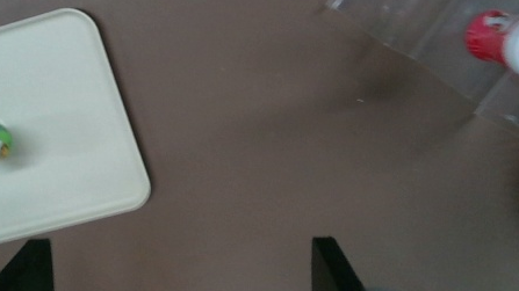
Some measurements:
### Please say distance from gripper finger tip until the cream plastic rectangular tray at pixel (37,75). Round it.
45 cm

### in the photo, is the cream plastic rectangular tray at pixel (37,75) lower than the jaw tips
no

